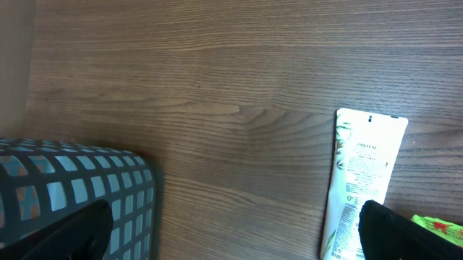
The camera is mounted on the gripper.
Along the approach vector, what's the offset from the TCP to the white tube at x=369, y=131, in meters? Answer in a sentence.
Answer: Ignoring sideways offset, the white tube at x=369, y=131 is ahead of the fingertips along the tool axis by 0.181 m.
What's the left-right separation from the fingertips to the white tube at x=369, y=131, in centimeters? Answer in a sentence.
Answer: The horizontal offset in the image from the tool tip to the white tube at x=369, y=131 is 16.4 cm right.
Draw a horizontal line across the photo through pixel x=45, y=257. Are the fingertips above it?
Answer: Yes.
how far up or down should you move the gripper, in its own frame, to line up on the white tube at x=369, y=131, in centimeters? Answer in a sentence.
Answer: The up/down move of the end effector in its own frame that lines it up with the white tube at x=369, y=131 is 5.1 cm down.
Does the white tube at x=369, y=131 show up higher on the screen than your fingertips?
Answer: Yes.
